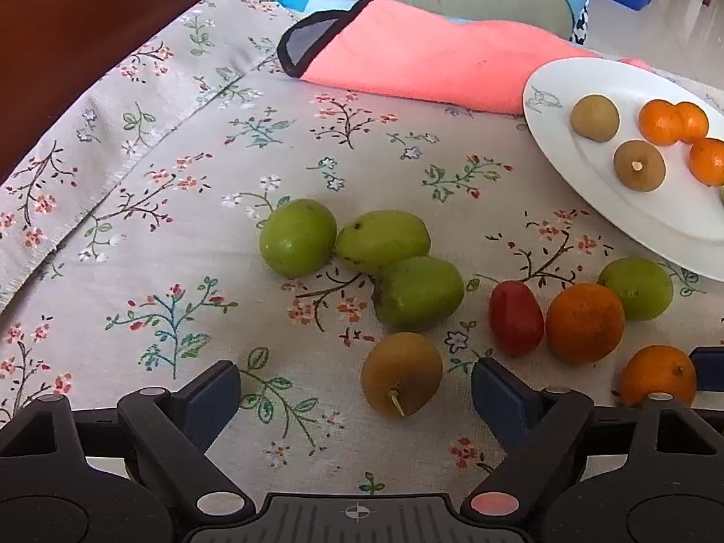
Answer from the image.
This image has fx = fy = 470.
[request] If this photo were printed on thin paper and viewed from the printed side, on which side would the brown kiwi-like fruit near <639, 165> be: left or right?
[reply] right
[request] Turn the photo upside down with a half-turn. Is the green fruit near <301, 230> then to the left or right of the brown kiwi-like fruit near <639, 165>?
[reply] right
